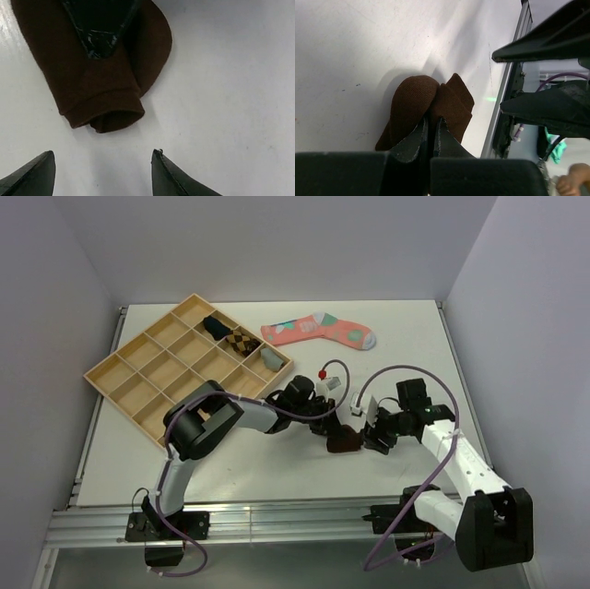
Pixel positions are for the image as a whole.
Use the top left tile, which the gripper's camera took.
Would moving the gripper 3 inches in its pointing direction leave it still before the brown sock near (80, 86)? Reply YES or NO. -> NO
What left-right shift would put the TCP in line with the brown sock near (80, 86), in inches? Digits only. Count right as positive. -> -0.5
